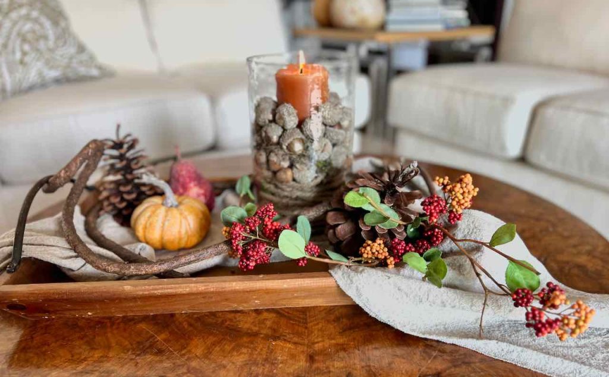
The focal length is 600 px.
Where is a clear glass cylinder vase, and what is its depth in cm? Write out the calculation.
Pixel: (301, 126)
Endpoints: (295, 214), (307, 53)
Apparent span = √((307 - 295)² + (214 - 53)²) = 161 px
Real span ≈ 18.6 cm
Distance from the camera = focal length × real span / apparent span = 600 × 18.6 / 161 = 69.3 cm
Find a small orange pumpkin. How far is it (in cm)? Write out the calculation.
Pixel: (170, 219)
Endpoints: (134, 210), (209, 229)
Apparent span = √((209 - 134)² + (229 - 210)²) = 77 px
Real span ≈ 8.9 cm
Distance from the camera = focal length × real span / apparent span = 600 × 8.9 / 77 = 69.4 cm
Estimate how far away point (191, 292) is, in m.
0.558
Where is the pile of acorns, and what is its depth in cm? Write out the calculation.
Pixel: (301, 141)
Endpoints: (254, 146), (350, 136)
Apparent span = √((350 - 254)² + (146 - 136)²) = 97 px
Real span ≈ 11.0 cm
Distance from the camera = focal length × real span / apparent span = 600 × 11.0 / 97 = 68.0 cm
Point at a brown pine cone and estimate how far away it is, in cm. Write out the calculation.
Pixel: (124, 178)
Endpoints: (119, 125), (122, 225)
Apparent span = √((122 - 119)² + (225 - 125)²) = 100 px
Real span ≈ 12.4 cm
Distance from the camera = focal length × real span / apparent span = 600 × 12.4 / 100 = 74.4 cm
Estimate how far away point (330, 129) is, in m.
0.680
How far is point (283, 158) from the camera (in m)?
0.674
